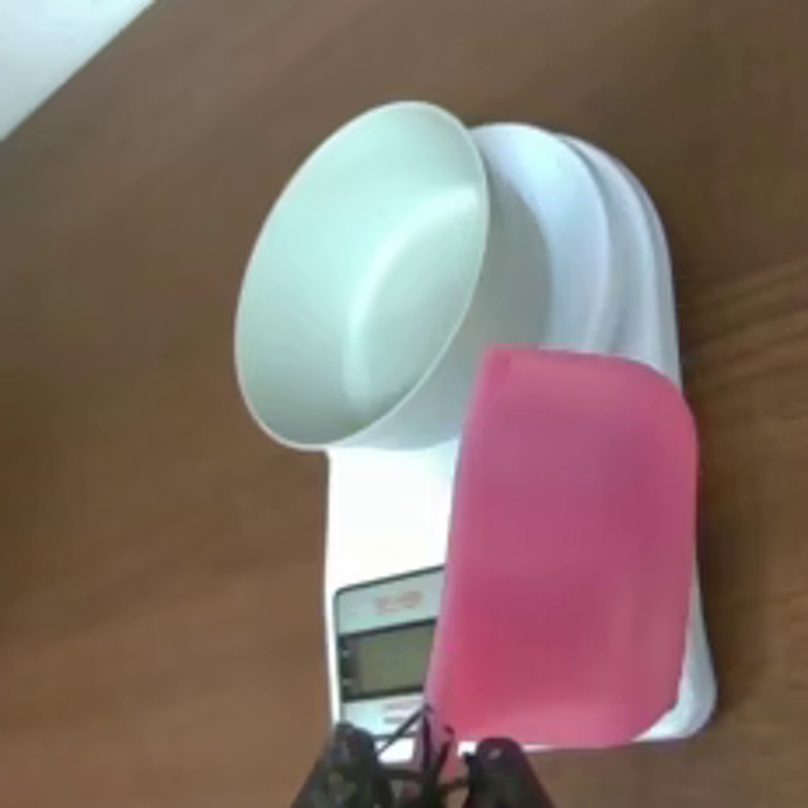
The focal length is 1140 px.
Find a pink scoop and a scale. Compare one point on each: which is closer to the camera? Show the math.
Pink scoop: at (561, 641), depth ~ 10.6 cm
Scale: at (575, 183), depth ~ 38.0 cm
Compare the depths: 10.6 < 38.0
Closer: pink scoop
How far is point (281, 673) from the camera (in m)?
0.469
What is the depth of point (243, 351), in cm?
40.2
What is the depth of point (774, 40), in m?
0.388
